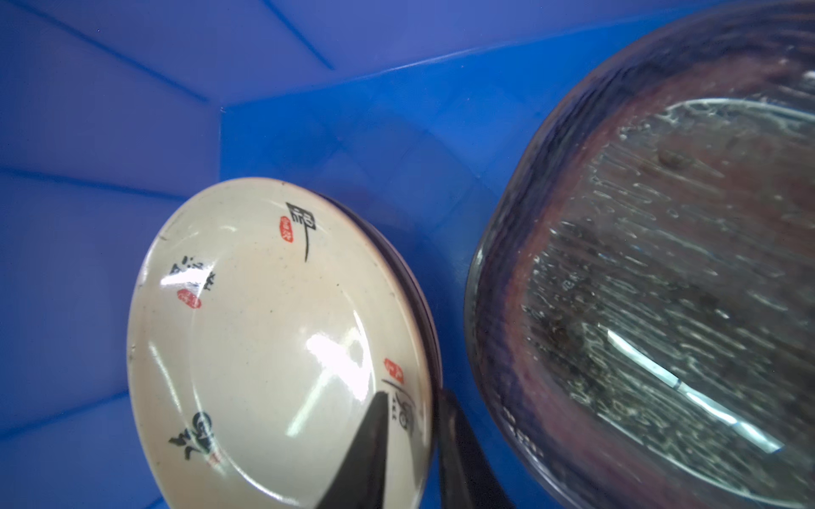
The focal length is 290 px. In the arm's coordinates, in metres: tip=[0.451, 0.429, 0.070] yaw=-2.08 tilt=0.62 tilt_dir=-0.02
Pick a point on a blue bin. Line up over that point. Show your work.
Blue bin: pixel (157, 98)
Where the gripper would land: (408, 406)
Offset right in the picture ≈ -0.143 m
Offset up in the picture ≈ 0.127 m
Picture right, in the arm's axes = (cos(yaw), sin(yaw)) = (cos(-2.08), sin(-2.08)) = (-0.487, -0.873)
Picture up, in the arm's axes = (-sin(yaw), cos(yaw)) = (0.873, -0.487)
Move = offset right × picture right + offset up × picture up = -0.143 × (-0.487, -0.873) + 0.127 × (0.873, -0.487) = (0.181, 0.063) m
Target = tip + move = (0.451, 0.429) + (0.181, 0.063) = (0.632, 0.492) m
Length of the move = √(0.181² + 0.063²) = 0.192 m
Lined up to begin with (within 0.02 m)? 0.192 ≥ 0.02, so no
